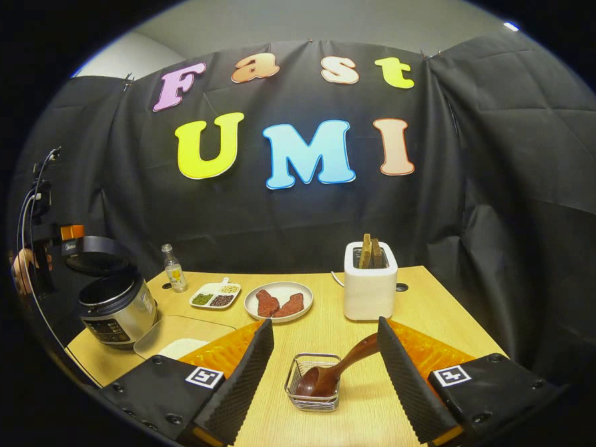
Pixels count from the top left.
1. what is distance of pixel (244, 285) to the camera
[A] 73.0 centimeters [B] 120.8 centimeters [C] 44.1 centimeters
[A]
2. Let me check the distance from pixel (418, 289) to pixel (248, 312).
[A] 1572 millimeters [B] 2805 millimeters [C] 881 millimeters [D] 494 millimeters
[D]
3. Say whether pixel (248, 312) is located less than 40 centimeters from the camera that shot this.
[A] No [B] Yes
[A]
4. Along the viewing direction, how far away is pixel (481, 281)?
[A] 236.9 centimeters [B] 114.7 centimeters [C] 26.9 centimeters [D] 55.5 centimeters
[D]
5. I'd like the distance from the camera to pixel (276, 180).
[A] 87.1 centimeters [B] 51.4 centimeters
[A]
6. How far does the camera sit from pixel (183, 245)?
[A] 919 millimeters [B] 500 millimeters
[A]
